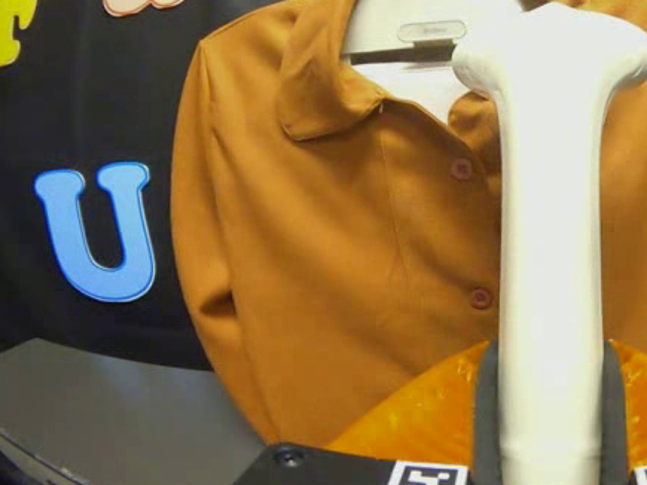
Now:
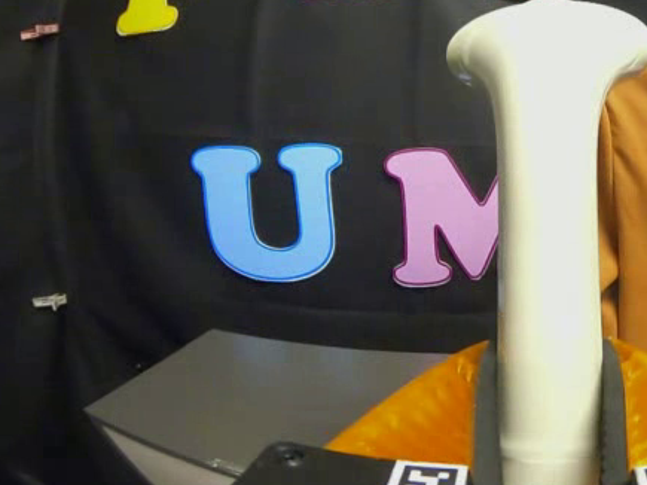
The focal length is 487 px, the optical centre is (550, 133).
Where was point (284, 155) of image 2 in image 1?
[102, 176]
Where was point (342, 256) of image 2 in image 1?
[163, 274]
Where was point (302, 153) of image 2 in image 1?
[116, 173]
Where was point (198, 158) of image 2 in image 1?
[39, 184]
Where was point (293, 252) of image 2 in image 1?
[122, 271]
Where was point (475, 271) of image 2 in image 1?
hidden
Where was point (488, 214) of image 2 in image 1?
hidden
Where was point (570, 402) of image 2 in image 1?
on the gripper
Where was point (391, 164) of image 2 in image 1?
hidden
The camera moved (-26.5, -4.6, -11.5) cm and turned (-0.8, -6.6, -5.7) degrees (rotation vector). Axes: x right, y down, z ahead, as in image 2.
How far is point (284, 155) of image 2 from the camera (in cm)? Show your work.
Same point in image 1: (102, 176)
Lens distortion: too large to triangulate
Depth ≈ 82.5 cm
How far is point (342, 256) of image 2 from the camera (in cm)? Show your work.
Same point in image 1: (163, 274)
Lens distortion: too large to triangulate
Depth ≈ 84.5 cm
